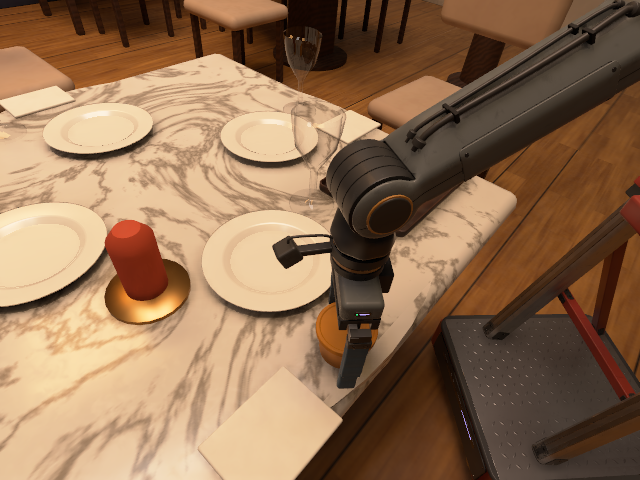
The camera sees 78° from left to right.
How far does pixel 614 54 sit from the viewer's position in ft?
1.074

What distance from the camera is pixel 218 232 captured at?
2.549 feet

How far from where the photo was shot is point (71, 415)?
0.533m

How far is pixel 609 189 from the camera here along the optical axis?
2365 millimetres

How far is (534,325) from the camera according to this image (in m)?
1.382

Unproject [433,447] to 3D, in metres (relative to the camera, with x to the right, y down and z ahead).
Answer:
(0.362, 0.661, 1.250)

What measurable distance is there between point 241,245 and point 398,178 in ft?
1.602

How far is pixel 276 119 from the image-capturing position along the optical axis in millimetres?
1119

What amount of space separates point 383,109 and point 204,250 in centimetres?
126.6

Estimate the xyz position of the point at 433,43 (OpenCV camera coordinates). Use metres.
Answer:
(1.160, -2.009, 4.009)

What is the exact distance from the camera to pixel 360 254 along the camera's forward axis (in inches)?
15.78

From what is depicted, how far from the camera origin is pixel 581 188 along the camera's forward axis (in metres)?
2.350

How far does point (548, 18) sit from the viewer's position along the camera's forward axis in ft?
5.029

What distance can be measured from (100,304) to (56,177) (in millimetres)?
405

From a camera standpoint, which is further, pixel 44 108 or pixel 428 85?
pixel 428 85

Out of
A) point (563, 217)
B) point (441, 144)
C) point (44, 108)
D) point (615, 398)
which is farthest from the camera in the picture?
point (563, 217)

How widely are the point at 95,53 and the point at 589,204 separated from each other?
12.288 feet

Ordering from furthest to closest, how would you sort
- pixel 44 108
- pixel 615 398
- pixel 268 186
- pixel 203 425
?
pixel 615 398 > pixel 44 108 > pixel 268 186 > pixel 203 425

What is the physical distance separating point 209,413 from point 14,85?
1.756 metres

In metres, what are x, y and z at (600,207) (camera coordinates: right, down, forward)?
(1.594, -0.185, 2.229)

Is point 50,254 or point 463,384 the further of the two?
point 463,384

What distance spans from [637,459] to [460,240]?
87.5 cm

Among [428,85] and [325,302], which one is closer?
[325,302]
